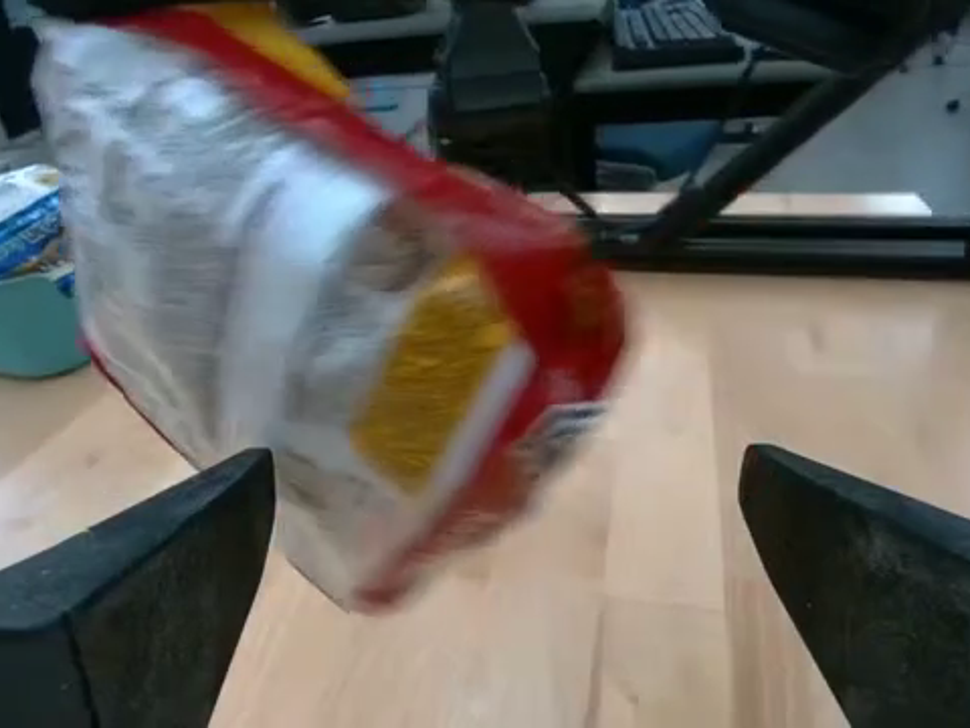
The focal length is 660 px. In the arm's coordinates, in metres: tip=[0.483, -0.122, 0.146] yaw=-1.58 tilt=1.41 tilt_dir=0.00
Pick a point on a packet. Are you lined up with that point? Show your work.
Packet: at (306, 304)
Going straight down, the gripper lands at: (512, 485)
Error right in the image ≈ -0.026 m
Error up in the image ≈ -0.008 m (measured in the arm's xy plane; from this camera angle, the point appears above the landing spot)
Image right, in the arm's axes = (cos(yaw), sin(yaw)) = (cos(-1.58), sin(-1.58)) = (-0.009, -1.000)
Image up, in the arm's axes = (-sin(yaw), cos(yaw)) = (1.000, -0.009)
Move = error right * image right + error up * image up = -0.026 * (-0.009, -1.000) + (-0.008) * (1.000, -0.009) = (-0.008, 0.026) m
New position = tip + move = (0.483, -0.122) + (-0.008, 0.026) = (0.475, -0.096) m
Length of the move = sqrt((-0.008)^2 + 0.026^2) = 0.027 m
Lined up (within 0.02 m)? 0.027 >= 0.02, so no
